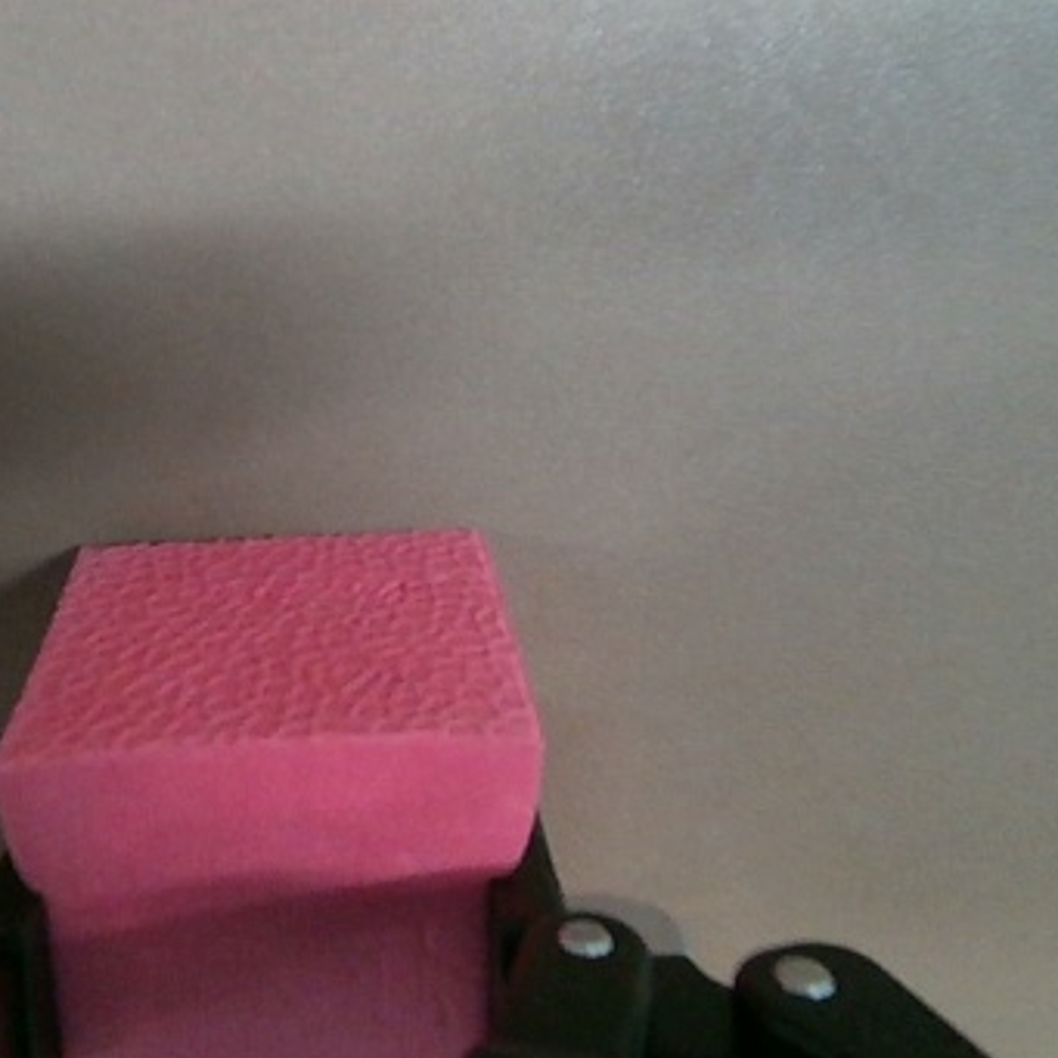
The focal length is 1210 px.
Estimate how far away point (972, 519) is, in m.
0.182
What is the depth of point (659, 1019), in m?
0.109
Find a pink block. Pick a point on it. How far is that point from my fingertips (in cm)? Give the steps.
Where the fingertips would meet: pixel (288, 827), depth ≈ 16.4 cm
Pink block: pixel (268, 774), depth ≈ 12.0 cm
Ahead = object depth − fingertip depth = 12.0 − 16.4 = -4.4 cm
Right of the fingertips ≈ 0.1 cm
Down from the fingertips ≈ -2.1 cm
Distance = √(ahead² + right² + down²) = √((-4.4)² + 0.1² + (-2.1)²) = 4.9 cm
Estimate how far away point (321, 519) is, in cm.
18.3
